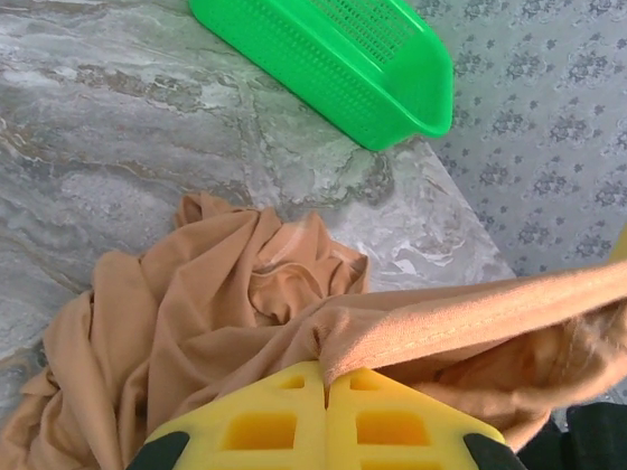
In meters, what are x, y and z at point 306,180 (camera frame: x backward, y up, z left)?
(-0.495, 0.061, 0.008)

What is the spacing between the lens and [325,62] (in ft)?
1.566

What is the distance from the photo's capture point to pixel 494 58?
66.7 cm

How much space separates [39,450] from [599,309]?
0.277 m

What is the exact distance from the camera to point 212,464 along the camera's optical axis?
2.31 inches

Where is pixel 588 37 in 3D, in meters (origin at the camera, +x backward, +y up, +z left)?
(-0.583, 0.270, -0.376)

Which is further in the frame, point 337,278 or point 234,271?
point 337,278

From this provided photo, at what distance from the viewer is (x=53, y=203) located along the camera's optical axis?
0.322 m

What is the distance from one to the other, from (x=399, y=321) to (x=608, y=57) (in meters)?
0.671

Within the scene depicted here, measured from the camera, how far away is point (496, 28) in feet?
2.140

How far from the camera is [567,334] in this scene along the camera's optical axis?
4.93 inches

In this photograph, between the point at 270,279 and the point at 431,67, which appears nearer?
the point at 270,279

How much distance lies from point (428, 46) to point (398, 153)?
0.590 ft

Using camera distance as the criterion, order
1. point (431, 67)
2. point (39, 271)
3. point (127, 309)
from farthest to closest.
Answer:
point (431, 67)
point (39, 271)
point (127, 309)

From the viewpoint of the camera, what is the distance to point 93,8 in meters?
0.424

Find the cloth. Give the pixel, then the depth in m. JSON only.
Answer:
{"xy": [214, 312], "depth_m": 0.311}

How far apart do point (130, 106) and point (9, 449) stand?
0.282 metres

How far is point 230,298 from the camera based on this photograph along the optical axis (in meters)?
0.315

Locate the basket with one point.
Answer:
(325, 38)
